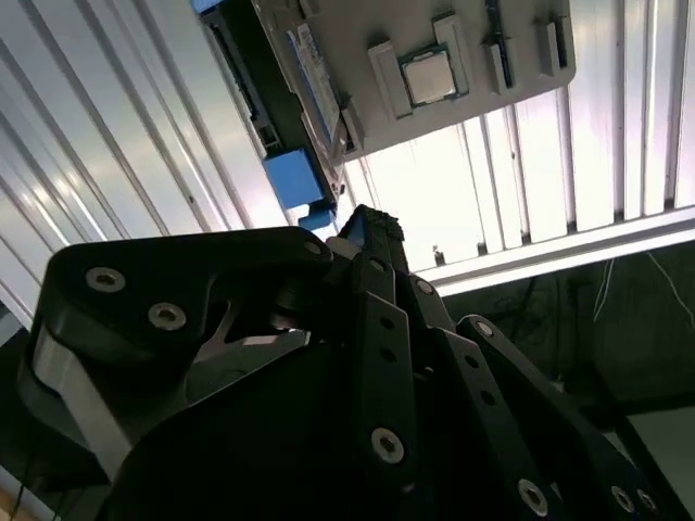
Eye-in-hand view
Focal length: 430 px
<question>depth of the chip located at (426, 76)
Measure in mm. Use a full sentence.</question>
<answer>The chip located at (426, 76) sits 308 millimeters from the camera.</answer>
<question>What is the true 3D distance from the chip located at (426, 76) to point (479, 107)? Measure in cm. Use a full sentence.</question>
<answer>The chip located at (426, 76) and point (479, 107) are 5.0 centimeters apart.</answer>
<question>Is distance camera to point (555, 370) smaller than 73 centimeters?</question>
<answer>No</answer>
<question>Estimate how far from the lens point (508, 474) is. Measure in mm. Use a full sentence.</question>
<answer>From the viewpoint of this photo, point (508, 474) is 66 millimeters away.</answer>
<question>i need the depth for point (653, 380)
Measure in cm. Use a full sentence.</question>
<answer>Point (653, 380) appears at a camera distance of 160.6 centimeters.</answer>
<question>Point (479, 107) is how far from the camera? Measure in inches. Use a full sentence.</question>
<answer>The distance from the camera to point (479, 107) is 12.8 inches.</answer>
